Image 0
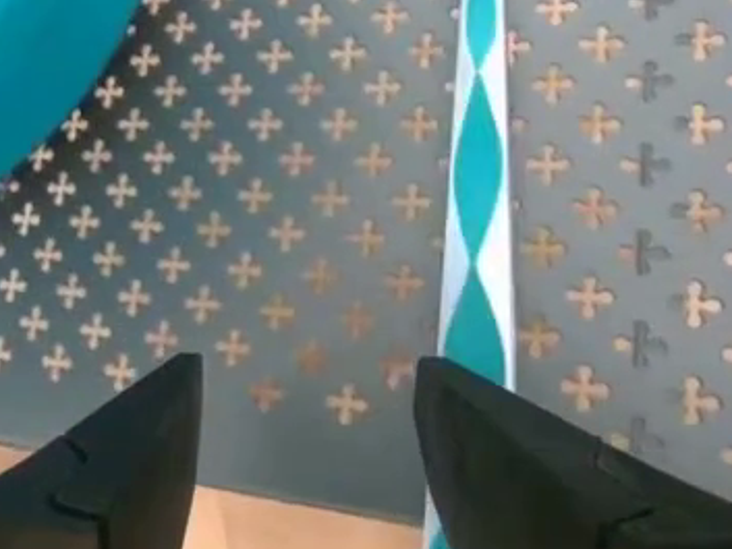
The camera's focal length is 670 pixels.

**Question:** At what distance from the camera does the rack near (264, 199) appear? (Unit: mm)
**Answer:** 139

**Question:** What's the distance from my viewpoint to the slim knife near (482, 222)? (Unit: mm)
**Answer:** 130

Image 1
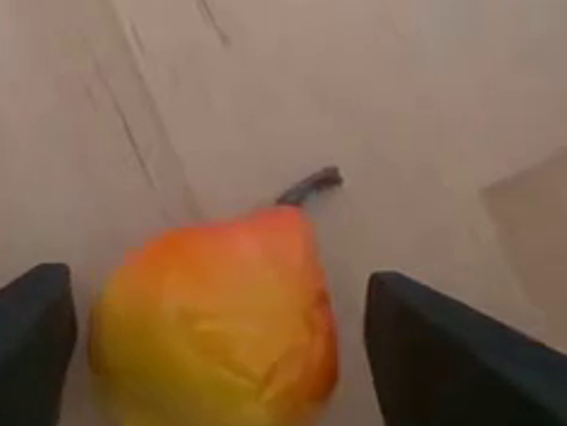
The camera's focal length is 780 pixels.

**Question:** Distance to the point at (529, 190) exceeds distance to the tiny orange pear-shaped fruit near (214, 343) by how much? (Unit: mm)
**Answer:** 49

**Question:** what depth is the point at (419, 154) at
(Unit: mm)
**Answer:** 129

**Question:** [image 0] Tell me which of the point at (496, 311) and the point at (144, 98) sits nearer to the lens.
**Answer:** point at (496, 311)

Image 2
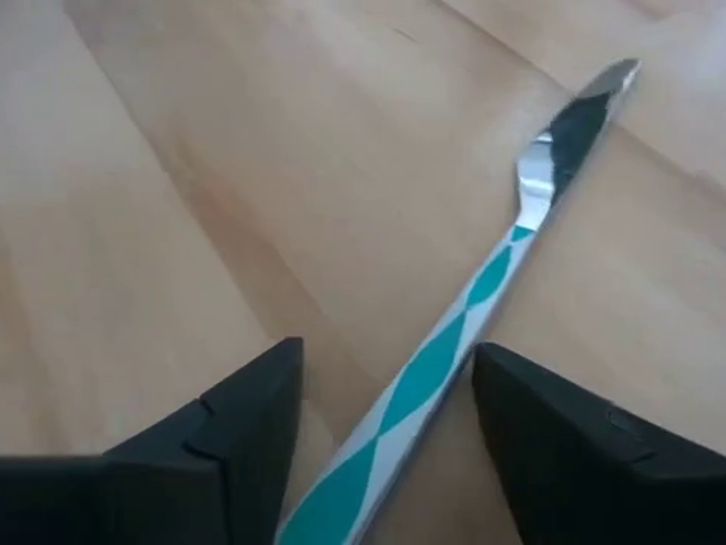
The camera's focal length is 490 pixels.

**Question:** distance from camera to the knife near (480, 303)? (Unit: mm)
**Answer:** 113

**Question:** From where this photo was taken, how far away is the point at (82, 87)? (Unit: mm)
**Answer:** 150

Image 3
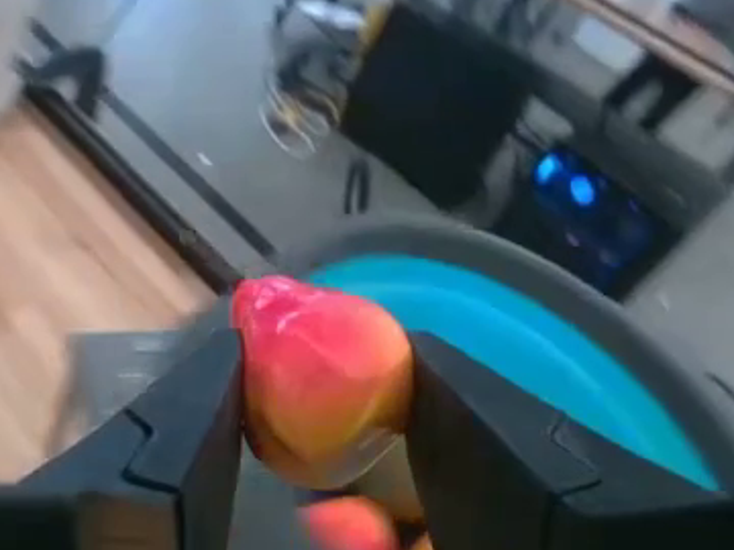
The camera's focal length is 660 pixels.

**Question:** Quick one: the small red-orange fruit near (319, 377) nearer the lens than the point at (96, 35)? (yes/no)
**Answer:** Yes.

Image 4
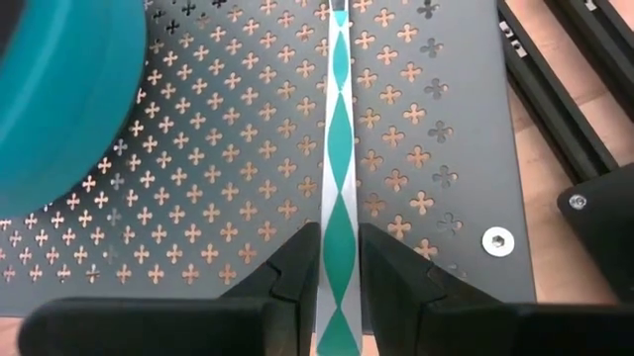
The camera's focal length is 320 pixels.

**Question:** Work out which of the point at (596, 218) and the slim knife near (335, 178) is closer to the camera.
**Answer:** slim knife near (335, 178)

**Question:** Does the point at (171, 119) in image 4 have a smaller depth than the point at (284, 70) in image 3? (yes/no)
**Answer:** Yes.

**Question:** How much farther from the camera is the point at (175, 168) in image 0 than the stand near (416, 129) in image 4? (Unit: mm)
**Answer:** 30

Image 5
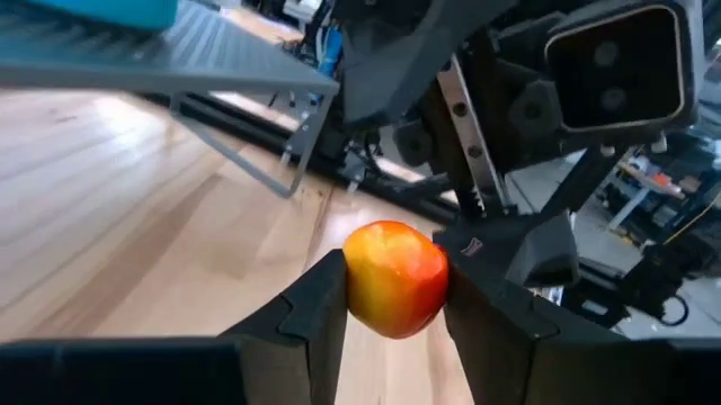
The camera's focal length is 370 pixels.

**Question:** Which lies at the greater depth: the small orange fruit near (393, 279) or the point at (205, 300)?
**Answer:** point at (205, 300)

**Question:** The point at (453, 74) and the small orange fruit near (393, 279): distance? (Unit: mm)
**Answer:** 98

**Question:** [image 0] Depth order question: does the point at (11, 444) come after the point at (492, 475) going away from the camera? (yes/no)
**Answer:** Yes.

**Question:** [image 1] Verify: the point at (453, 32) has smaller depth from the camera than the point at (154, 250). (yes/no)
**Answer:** No.

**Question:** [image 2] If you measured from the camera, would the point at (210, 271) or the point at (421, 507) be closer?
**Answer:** point at (421, 507)

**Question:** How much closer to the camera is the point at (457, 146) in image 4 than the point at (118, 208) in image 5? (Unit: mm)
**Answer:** 219

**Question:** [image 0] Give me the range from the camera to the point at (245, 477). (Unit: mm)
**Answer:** 129

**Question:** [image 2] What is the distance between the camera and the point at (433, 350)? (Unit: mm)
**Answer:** 104

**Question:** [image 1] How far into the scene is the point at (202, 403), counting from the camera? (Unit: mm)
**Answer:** 87

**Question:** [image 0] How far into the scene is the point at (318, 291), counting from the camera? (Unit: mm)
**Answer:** 133

